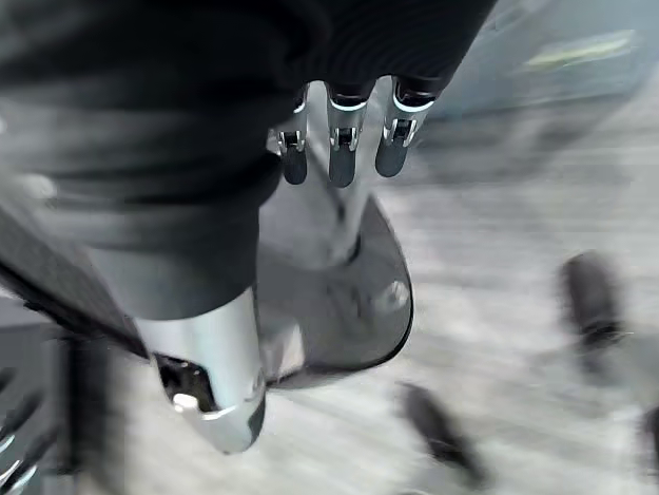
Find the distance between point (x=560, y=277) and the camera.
It's roughly 53.6 cm from the lens.
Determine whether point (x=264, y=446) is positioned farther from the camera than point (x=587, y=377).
Yes
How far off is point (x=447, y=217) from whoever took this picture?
Depth: 62.0 cm.
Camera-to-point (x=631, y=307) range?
Its depth is about 49.2 cm.
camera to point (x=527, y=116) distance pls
Roughly 56.8 cm.
